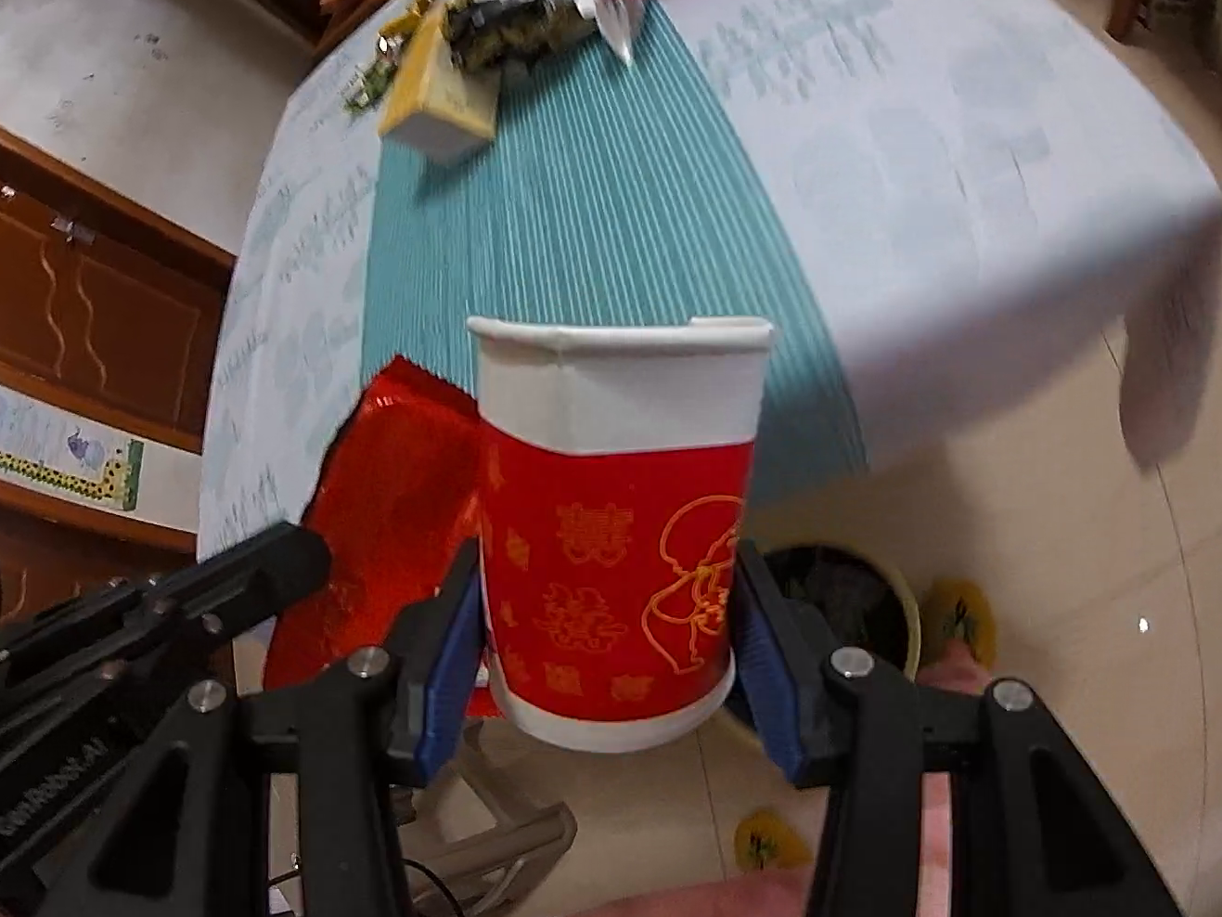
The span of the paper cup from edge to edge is 4 centimetres.
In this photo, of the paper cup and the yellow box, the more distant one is the yellow box.
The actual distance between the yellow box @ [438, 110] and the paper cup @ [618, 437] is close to 26 centimetres.
